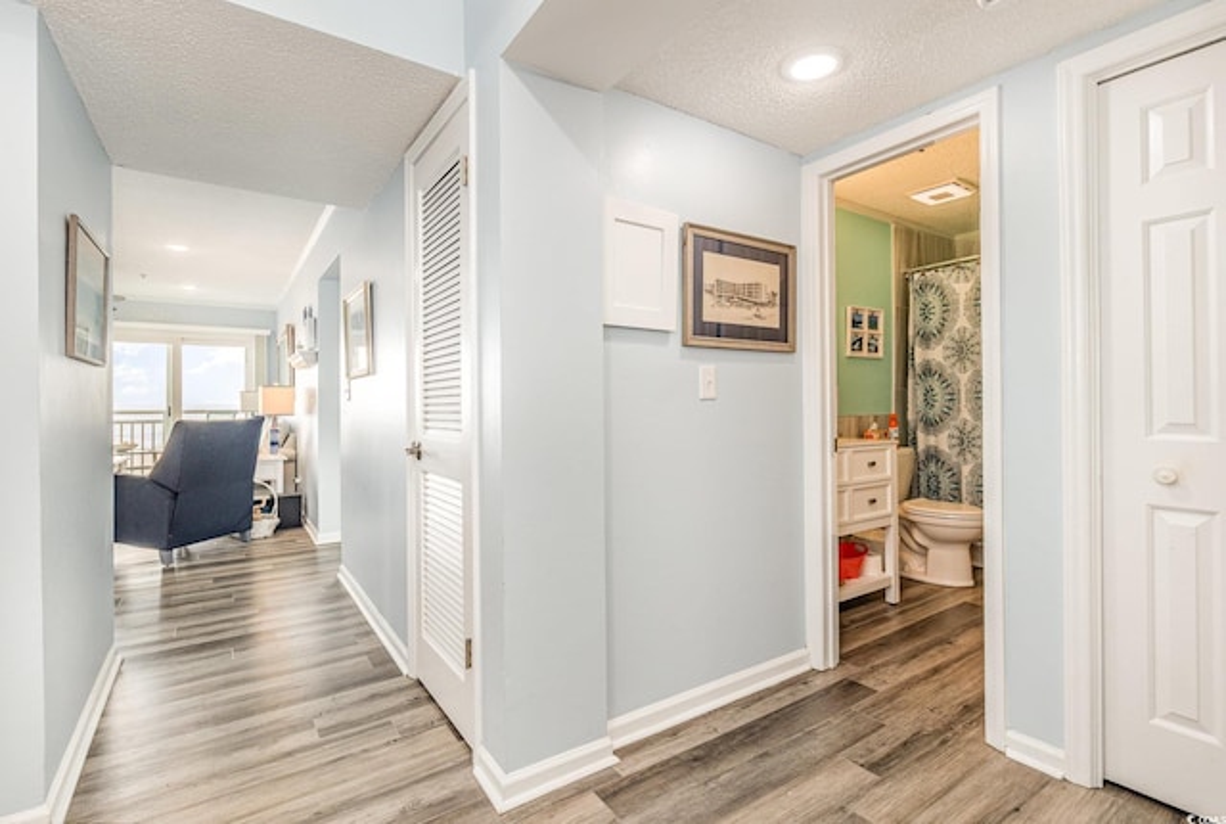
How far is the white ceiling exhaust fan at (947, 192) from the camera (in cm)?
332.0
